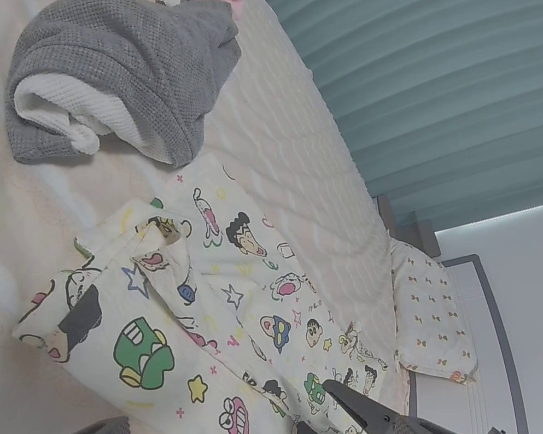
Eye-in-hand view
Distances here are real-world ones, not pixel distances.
Q: How much distance lies between the spot at pixel <15, 191> and the spot at pixel <428, 155>, point to point? A rough figure will do. Reply in plain English.
A: Around 1.72 m, point to point.
Q: How much distance lies between the spot at pixel <513, 394> and the spot at pixel <203, 413>, point to point? A rough figure will do. Reply in plain English.
A: Around 1.23 m, point to point.
Q: How much distance lies between the spot at pixel <101, 189> and the spot at pixel <406, 278>, point to point? A rough figure will do. Reply in plain English.
A: Around 1.21 m, point to point.
Q: Looking at this photo, what's the depth of the spot at pixel <406, 278>? A rough figure will do. Reply in plain English.
A: It's 1.14 m away.
Q: I want to know how far the spot at pixel <101, 189> is from the camera. A rough figure will do. Reply in plain English.
A: 0.20 m.
Q: The spot at pixel <408, 367> and the spot at pixel <203, 413>: which one is nearer to the camera? Reply in plain English.
A: Looks like the spot at pixel <203, 413>.
